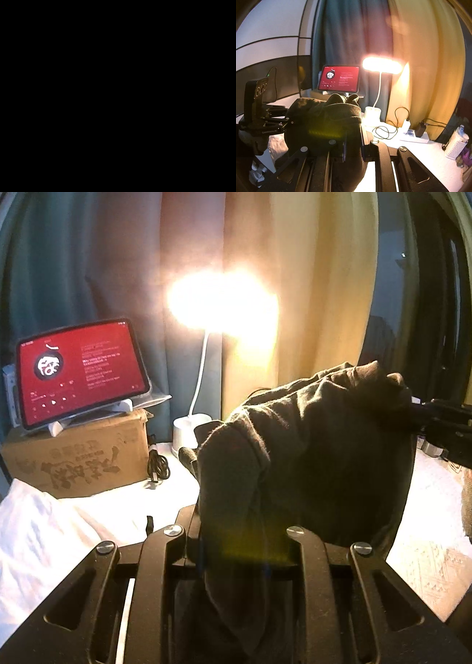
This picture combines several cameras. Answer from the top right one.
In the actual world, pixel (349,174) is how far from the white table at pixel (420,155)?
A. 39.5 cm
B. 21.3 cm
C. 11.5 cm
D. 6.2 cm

A.

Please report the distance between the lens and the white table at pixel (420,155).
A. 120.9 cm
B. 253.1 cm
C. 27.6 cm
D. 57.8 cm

C.

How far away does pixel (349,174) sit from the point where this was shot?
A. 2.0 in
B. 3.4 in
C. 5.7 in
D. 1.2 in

B.

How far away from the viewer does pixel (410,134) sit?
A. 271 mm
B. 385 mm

B.

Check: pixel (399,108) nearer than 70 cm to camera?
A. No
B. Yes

B.

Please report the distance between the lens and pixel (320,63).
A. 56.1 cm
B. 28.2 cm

A.

